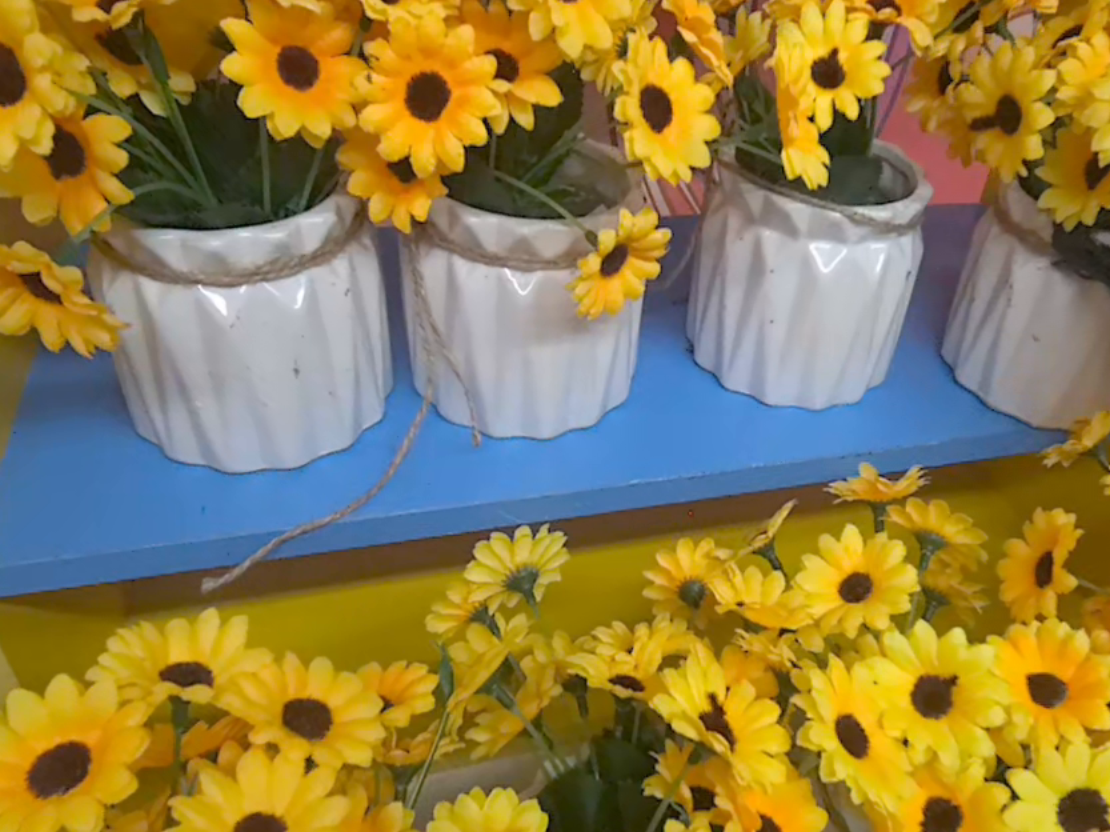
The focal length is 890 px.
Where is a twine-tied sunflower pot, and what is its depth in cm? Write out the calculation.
Location: (255, 354)
Endpoints: (230, 228), (259, 469)
Span in the image = √((259 − 230)² + (469 − 228)²) = 243 px
Actual span ≈ 7.7 cm
Distance from the camera = focal length × actual span ÷ span in the image = 890 × 7.7 ÷ 243 = 28.2 cm
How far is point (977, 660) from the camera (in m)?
0.246
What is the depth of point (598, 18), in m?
0.238
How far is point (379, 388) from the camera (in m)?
0.324
